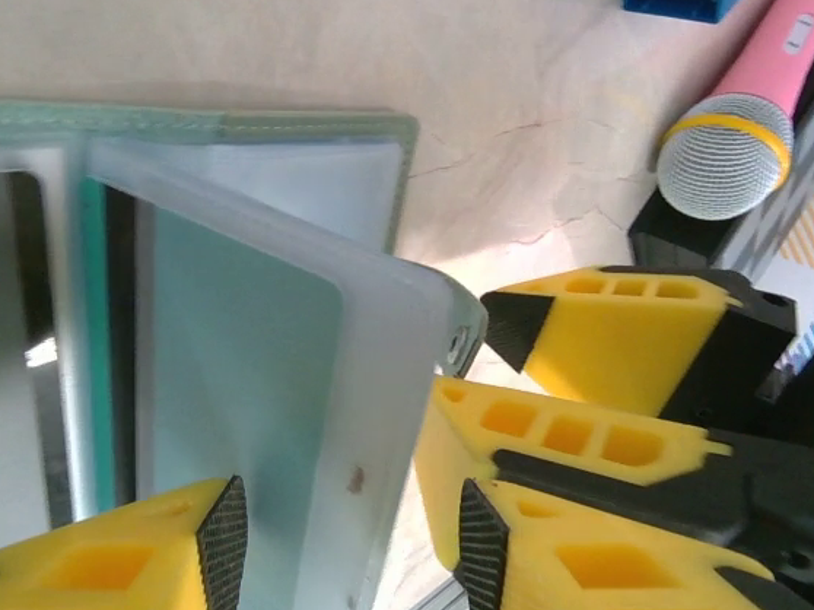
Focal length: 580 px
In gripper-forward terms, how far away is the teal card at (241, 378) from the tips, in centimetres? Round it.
Approximately 1 cm.
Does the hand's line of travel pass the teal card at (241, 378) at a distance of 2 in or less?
yes
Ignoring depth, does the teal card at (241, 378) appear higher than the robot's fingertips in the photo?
Yes.
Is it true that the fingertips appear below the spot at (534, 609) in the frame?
No.
